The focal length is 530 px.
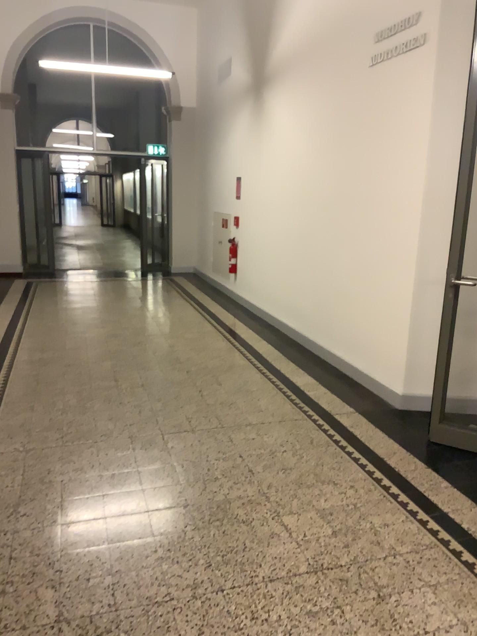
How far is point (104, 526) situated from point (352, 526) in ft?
3.76

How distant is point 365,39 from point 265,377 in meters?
2.81

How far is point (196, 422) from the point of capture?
356 centimetres

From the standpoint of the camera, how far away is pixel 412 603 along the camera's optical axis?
6.66 ft

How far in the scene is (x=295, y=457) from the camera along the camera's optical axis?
3.13 metres

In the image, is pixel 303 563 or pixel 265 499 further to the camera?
pixel 265 499

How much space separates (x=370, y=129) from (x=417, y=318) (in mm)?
1528

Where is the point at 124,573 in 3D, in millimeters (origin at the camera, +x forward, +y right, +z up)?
(2127, -454, -1054)

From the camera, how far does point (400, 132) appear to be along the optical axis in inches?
149

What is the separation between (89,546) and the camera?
229 cm

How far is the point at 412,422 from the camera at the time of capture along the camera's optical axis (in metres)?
3.65

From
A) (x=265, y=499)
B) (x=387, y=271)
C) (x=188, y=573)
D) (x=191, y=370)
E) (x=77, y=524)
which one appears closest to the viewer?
(x=188, y=573)

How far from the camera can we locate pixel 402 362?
3.87m

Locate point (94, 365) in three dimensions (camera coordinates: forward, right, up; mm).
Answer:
(4625, -1247, -472)

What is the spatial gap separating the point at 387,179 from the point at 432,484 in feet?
7.23

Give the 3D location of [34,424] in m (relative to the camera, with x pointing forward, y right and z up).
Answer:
(3.46, -1.32, -0.74)

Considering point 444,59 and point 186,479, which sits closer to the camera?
point 186,479

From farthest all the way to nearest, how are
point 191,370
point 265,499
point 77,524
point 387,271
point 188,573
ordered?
point 191,370 > point 387,271 > point 265,499 > point 77,524 > point 188,573

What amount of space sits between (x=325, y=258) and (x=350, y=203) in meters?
0.64

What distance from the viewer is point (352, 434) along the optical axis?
3.45 metres

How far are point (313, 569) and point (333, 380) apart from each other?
2.38m

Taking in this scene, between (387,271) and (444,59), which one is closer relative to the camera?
(444,59)

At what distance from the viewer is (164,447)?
3.19 m
